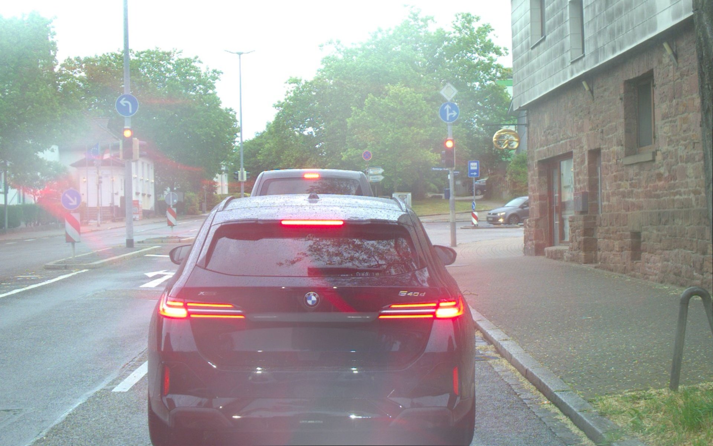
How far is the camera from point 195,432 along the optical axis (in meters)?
6.61

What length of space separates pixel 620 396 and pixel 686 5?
902cm

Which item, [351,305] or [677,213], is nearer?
[351,305]

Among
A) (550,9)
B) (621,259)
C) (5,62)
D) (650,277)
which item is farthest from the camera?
(5,62)

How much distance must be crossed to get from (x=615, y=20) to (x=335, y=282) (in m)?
14.9

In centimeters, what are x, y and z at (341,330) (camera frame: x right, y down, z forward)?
(-6, 58, 661)

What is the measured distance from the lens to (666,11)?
17.6 meters

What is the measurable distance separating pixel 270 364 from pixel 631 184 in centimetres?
1481

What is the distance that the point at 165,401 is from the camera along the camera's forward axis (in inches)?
260

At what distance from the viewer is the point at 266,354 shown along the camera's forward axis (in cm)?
662

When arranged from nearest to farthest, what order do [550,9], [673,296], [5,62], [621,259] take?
[673,296]
[621,259]
[550,9]
[5,62]

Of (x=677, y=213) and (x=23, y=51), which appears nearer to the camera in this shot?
(x=677, y=213)

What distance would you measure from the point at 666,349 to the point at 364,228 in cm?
572

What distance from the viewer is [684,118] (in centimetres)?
1770

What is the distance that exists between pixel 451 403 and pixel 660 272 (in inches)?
501

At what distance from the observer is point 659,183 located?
19040mm

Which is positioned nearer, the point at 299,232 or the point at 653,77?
the point at 299,232

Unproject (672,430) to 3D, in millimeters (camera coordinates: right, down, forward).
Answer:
(1850, 1220, 7395)

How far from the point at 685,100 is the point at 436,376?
11975mm

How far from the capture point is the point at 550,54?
2566 cm

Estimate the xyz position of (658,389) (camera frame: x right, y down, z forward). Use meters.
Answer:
(2.17, 1.20, 9.03)

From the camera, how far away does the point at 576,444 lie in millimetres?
7883

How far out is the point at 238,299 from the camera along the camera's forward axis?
6.67 metres
